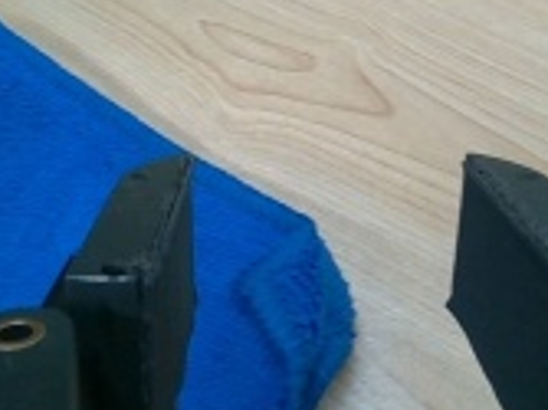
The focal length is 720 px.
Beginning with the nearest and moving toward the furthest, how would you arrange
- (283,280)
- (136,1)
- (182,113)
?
1. (283,280)
2. (182,113)
3. (136,1)

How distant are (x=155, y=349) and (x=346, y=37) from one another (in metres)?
0.136

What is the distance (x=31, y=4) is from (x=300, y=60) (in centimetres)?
8.6

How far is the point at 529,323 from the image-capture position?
8.1cm

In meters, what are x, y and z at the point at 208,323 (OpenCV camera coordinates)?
(-0.014, 0.024, 0.148)

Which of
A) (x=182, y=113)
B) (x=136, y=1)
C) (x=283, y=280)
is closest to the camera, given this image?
(x=283, y=280)

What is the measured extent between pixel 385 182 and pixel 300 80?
0.038 metres

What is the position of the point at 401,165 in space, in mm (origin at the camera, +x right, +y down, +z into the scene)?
(31, -10, 171)

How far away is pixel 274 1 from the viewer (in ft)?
0.662

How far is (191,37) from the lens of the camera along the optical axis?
199 mm

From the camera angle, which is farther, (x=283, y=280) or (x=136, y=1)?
(x=136, y=1)

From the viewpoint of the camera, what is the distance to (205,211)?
162 mm

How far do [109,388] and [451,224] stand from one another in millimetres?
107

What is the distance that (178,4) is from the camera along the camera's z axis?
0.205 metres

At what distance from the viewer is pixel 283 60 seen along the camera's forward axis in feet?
0.627

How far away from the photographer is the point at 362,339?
15.2 centimetres

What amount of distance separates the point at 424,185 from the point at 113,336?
0.111 metres

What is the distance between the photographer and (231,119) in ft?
0.601

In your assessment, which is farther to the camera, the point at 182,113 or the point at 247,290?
the point at 182,113

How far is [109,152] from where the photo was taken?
17.2 cm

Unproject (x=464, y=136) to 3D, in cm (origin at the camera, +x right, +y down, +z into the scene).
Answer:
(4.6, -1.7, 17.4)

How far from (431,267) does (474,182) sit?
0.065 metres
